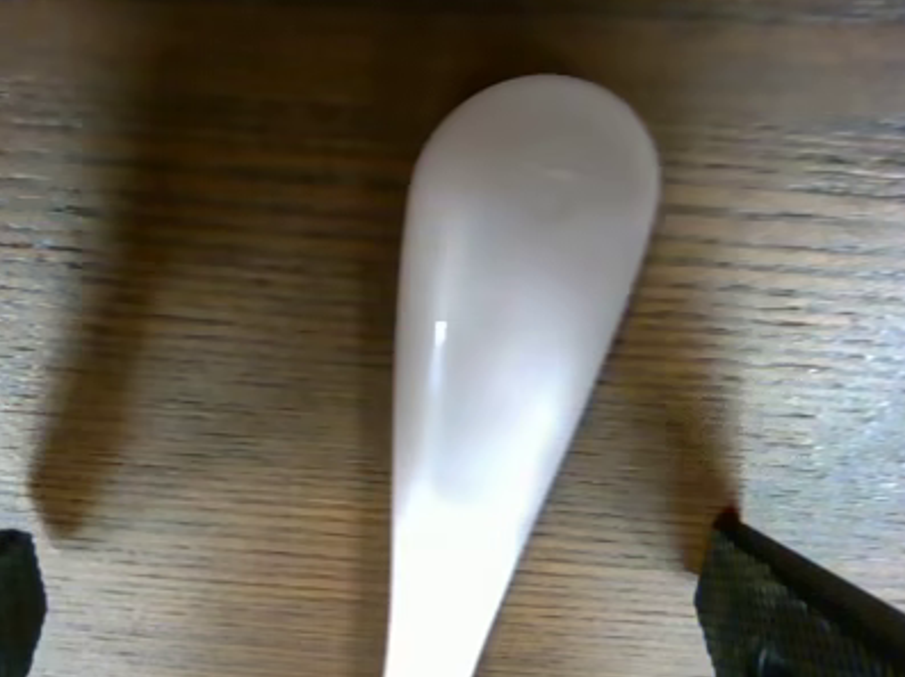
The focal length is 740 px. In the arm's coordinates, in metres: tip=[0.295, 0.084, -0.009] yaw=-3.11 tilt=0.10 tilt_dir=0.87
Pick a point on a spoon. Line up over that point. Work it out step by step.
Spoon: at (534, 190)
Spot straight below the gripper: (371, 543)
Gap right in the picture: about 0.015 m
Gap up in the picture: about 0.054 m
Picture right, in the arm's axes = (cos(yaw), sin(yaw)) = (cos(-3.11), sin(-3.11)) = (-1.000, -0.032)
Picture up, in the arm's axes = (-sin(yaw), cos(yaw)) = (0.032, -1.000)
Move = gap right * picture right + gap up * picture up = 0.015 * (-1.000, -0.032) + 0.054 * (0.032, -1.000) = (-0.013, -0.054) m
Goal = tip + move = (0.295, 0.084) + (-0.013, -0.054) = (0.282, 0.030) m
Length of the move = sqrt((-0.013)^2 + (-0.054)^2) = 0.056 m
Lined up before moving (within 0.02 m)? 0.056 >= 0.02, so no
